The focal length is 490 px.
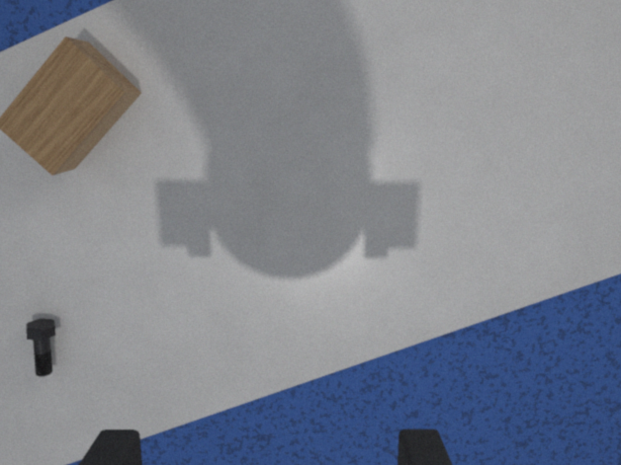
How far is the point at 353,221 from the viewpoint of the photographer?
233 mm

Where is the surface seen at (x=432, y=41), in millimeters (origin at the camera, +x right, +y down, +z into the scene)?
(53, -82, 212)

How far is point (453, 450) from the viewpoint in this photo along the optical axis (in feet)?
0.884

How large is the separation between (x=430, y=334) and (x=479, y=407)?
5.3 cm

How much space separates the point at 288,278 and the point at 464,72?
0.124 meters

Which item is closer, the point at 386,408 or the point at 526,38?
the point at 526,38

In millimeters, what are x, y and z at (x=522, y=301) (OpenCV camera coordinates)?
(105, 34, 243)

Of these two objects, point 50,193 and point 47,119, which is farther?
point 50,193

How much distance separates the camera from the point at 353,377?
10.17 inches

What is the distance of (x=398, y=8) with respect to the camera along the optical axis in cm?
20.8

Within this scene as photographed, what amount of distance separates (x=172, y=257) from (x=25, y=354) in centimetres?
9.7

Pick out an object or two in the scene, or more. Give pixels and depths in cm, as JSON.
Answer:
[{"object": "block", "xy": [67, 106], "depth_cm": 20.1}, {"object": "bolt", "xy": [42, 344], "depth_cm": 24.2}]

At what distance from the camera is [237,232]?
23.6cm

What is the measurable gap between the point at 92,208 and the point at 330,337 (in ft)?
0.434

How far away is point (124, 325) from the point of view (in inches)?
9.81

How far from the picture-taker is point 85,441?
0.268 m

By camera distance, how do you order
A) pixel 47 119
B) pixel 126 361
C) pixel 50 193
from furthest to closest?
pixel 126 361 → pixel 50 193 → pixel 47 119

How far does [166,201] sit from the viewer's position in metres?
0.232
